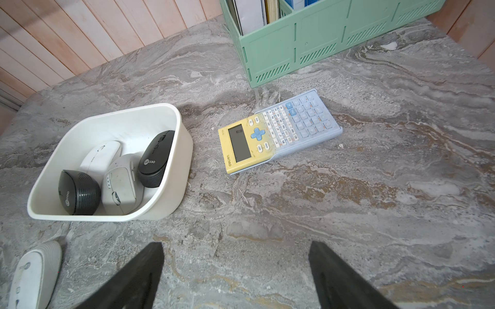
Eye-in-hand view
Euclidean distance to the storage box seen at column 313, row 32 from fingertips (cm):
30.9
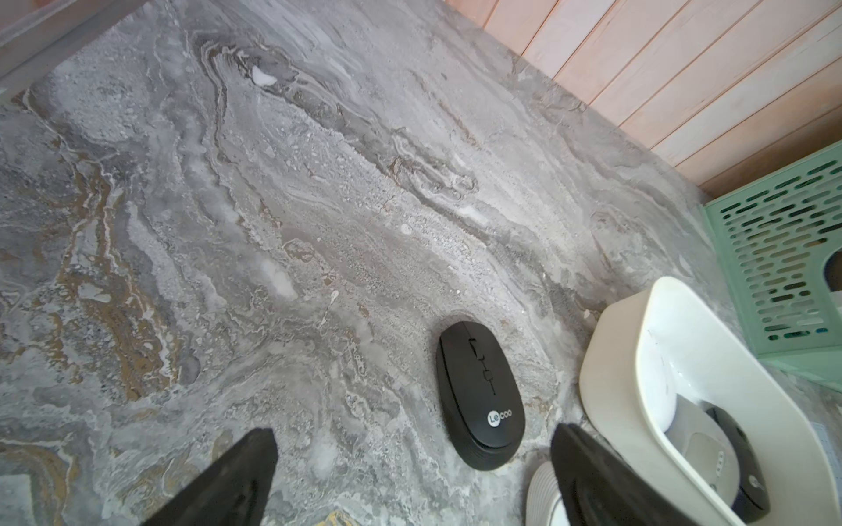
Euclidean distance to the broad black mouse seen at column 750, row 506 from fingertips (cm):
36.4
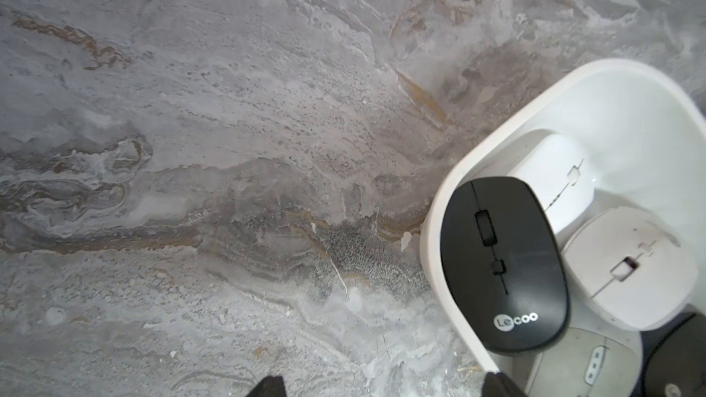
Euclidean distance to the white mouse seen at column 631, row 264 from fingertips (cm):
14.5
